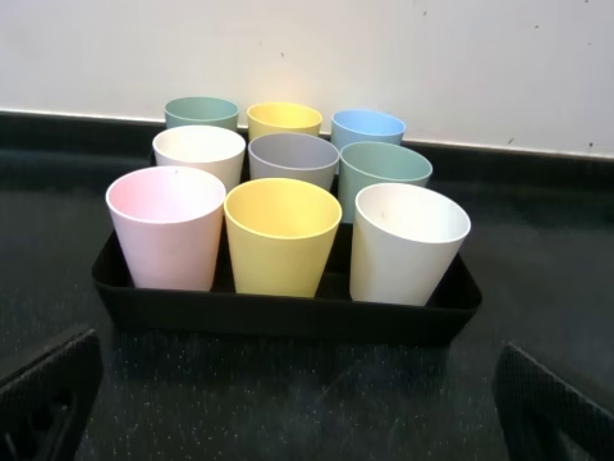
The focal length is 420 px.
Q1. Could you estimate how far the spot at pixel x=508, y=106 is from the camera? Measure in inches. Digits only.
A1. 19.3

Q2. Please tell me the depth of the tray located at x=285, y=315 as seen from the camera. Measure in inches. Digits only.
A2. 10.7

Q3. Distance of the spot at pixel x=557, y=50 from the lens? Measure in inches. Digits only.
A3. 18.2

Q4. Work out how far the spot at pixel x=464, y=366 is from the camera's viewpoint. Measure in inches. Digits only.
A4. 11.4

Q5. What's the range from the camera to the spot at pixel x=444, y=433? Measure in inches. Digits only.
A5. 9.6

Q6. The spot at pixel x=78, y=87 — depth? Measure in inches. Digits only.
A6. 17.6

